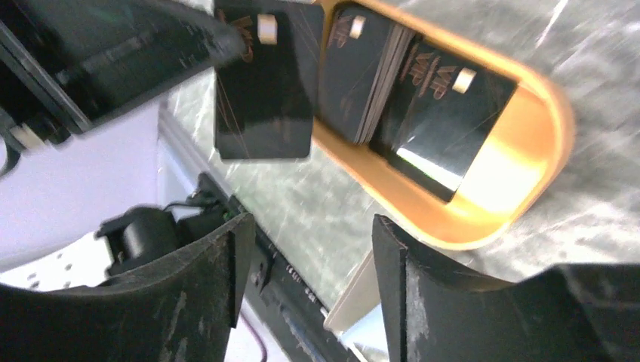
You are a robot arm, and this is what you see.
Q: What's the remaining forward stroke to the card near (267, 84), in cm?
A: Approx. 6.8 cm.
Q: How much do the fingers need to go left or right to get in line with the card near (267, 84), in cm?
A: I'd say 2.5 cm to the left.
